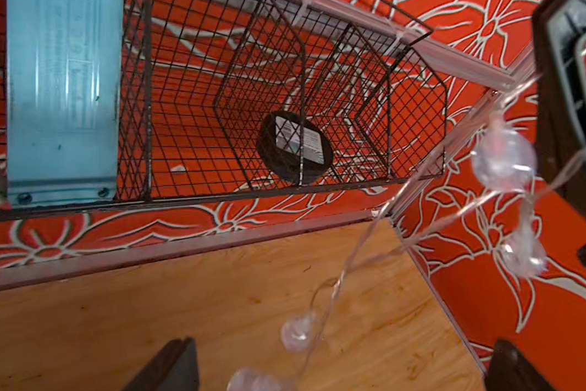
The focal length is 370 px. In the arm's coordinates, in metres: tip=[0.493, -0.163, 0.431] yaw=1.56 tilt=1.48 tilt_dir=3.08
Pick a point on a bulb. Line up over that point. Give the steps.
Bulb: at (253, 387)
Spot straight below the gripper: below the image
Gap right in the image ≈ 0.098 m
Gap up in the image ≈ 0.181 m
Image right, in the arm's axes = (cos(yaw), sin(yaw)) = (cos(1.56), sin(1.56)) = (0.011, 1.000)
Image up, in the arm's axes = (-sin(yaw), cos(yaw)) = (-1.000, 0.011)
Move = gap right · image right + gap up · image up = 0.098 · (0.011, 1.000) + 0.181 · (-1.000, 0.011) = (-0.180, 0.100) m
Target = tip + move = (0.493, -0.163) + (-0.180, 0.100) = (0.313, -0.063) m
Length of the move = √((-0.180)² + 0.100²) = 0.206 m
Lined up before the move (within 0.02 m)? 0.206 ≥ 0.02, so no
